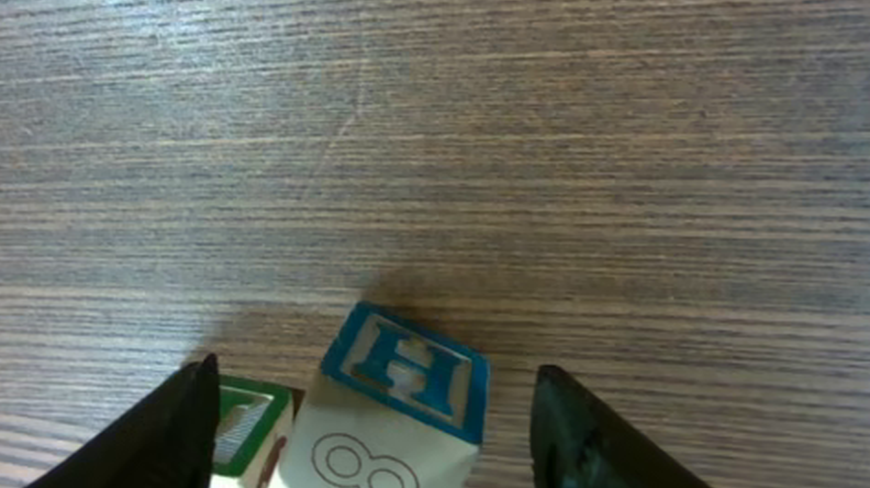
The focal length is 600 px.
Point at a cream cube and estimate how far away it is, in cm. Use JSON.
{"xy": [386, 439], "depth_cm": 9.8}
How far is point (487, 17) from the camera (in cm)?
11.0
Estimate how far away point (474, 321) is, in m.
0.123
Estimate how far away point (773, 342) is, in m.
0.112
